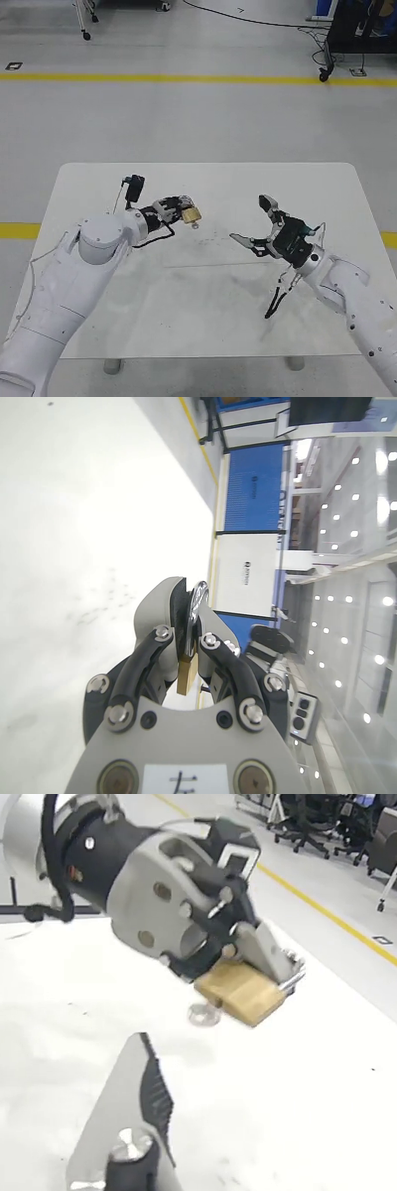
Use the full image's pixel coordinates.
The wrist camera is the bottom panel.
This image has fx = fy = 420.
Tell me how far into the scene the point at [28, 1092] sits, measured from the camera. In mm, please. A rough figure will do. Digits only.
383
Tell me how far into the scene the brass padlock at [240, 994] sits, measured from the camera. In mm, please. A rough figure will do. Digits only.
240
Tell me how far into the scene the point at [160, 887] sits, measured from the camera. In mm, please. A rough figure will do. Digits only.
259
